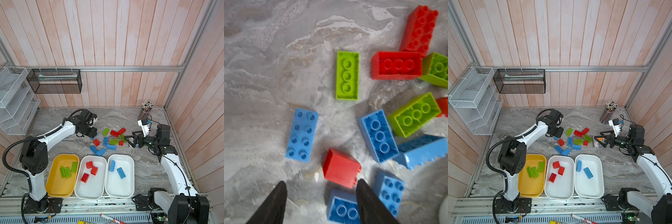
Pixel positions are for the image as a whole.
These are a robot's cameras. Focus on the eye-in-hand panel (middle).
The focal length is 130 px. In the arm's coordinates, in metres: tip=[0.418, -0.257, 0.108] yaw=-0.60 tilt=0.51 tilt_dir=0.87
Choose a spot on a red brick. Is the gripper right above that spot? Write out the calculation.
Red brick: pixel (341, 167)
Where the gripper would land: (315, 155)
Offset right in the picture ≈ 0.032 m
Offset up in the picture ≈ -0.008 m
Picture right, in the arm's axes = (cos(yaw), sin(yaw)) = (cos(-0.60), sin(-0.60)) = (0.825, -0.565)
Picture up, in the arm's axes = (-sin(yaw), cos(yaw)) = (0.565, 0.825)
Move = offset right × picture right + offset up × picture up = 0.032 × (0.825, -0.565) + (-0.008) × (0.565, 0.825) = (0.022, -0.025) m
New position = tip + move = (0.418, -0.257) + (0.022, -0.025) = (0.440, -0.282) m
Distance to move = √(0.022² + (-0.025)²) = 0.033 m
Lined up (within 0.02 m)? 0.033 ≥ 0.02, so no
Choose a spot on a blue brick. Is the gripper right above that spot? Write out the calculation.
Blue brick: pixel (302, 134)
Where the gripper would land: (315, 155)
Offset right in the picture ≈ -0.018 m
Offset up in the picture ≈ 0.030 m
Picture right, in the arm's axes = (cos(yaw), sin(yaw)) = (cos(-0.60), sin(-0.60)) = (0.825, -0.565)
Picture up, in the arm's axes = (-sin(yaw), cos(yaw)) = (0.565, 0.825)
Move = offset right × picture right + offset up × picture up = -0.018 × (0.825, -0.565) + 0.030 × (0.565, 0.825) = (0.002, 0.035) m
New position = tip + move = (0.418, -0.257) + (0.002, 0.035) = (0.420, -0.222) m
Distance to move = √(0.002² + 0.035²) = 0.035 m
Lined up (within 0.02 m)? 0.035 ≥ 0.02, so no
